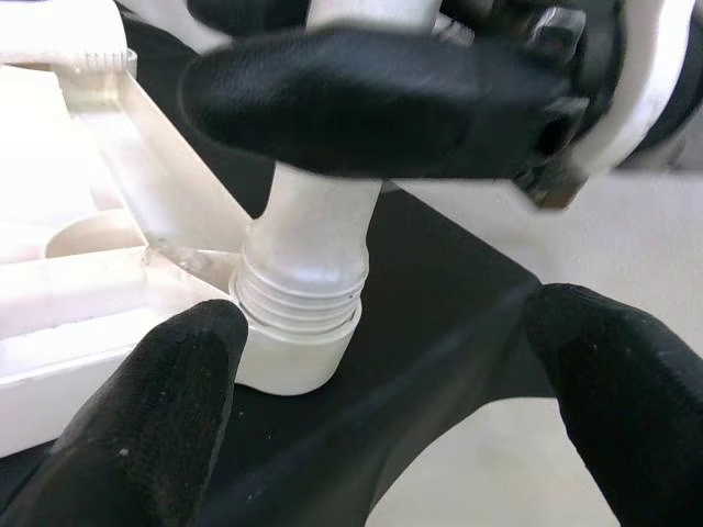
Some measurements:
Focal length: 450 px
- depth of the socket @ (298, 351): 21 centimeters
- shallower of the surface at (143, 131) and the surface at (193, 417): the surface at (193, 417)
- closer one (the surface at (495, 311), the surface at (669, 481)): the surface at (669, 481)
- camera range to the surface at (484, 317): 35 centimeters
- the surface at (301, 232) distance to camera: 18 centimeters
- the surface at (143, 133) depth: 36 centimeters
